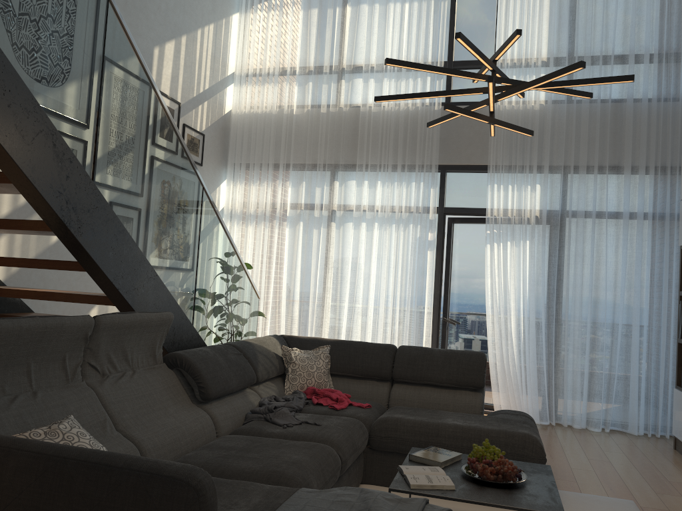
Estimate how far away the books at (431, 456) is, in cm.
294.6
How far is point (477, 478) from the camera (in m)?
2.697
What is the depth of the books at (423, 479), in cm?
263.5
